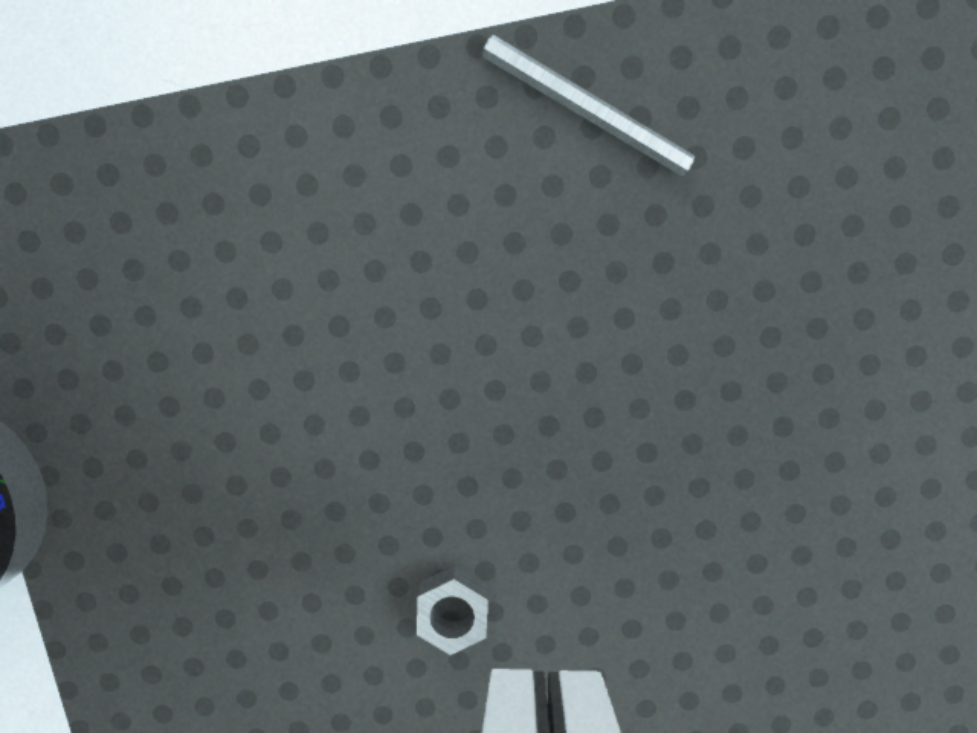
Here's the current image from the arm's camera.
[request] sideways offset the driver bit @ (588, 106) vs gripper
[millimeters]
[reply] 12 millimeters right
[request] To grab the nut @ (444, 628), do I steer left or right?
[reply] left
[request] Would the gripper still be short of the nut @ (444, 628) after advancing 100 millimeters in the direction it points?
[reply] no
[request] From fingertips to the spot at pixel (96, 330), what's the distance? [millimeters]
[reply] 151 millimeters
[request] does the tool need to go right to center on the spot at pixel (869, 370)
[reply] yes
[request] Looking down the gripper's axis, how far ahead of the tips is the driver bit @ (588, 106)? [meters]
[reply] 0.059 meters
